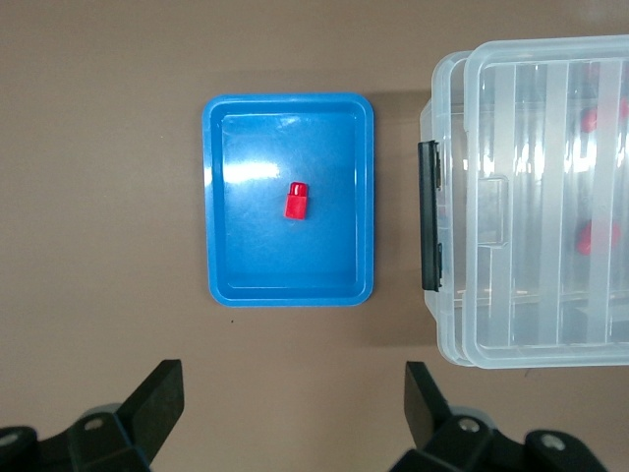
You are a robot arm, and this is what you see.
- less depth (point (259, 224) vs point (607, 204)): point (607, 204)
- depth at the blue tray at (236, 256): 63.1 cm
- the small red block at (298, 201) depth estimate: 59.0 cm
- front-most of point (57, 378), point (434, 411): point (434, 411)
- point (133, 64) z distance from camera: 59.7 cm
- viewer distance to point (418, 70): 60.1 cm
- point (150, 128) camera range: 60.8 cm
